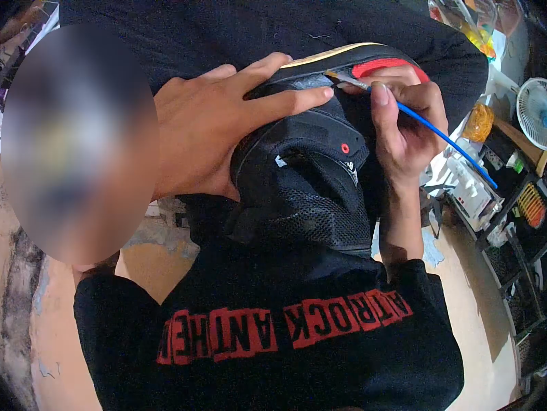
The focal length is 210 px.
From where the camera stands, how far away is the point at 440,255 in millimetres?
611

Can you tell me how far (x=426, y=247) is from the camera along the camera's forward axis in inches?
24.85

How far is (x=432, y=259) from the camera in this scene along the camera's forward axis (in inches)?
23.13

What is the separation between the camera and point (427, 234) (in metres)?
0.680

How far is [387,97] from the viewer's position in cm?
11.6

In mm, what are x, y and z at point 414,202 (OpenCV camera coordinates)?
(179, -2, 222)

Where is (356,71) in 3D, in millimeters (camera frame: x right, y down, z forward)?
(76, -120, 150)

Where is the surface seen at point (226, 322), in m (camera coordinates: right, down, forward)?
(-0.043, 0.108, 0.169)

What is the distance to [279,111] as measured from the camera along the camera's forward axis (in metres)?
0.138

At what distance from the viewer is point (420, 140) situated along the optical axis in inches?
5.15

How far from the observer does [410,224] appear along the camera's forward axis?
246 millimetres

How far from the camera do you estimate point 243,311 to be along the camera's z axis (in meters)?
0.178
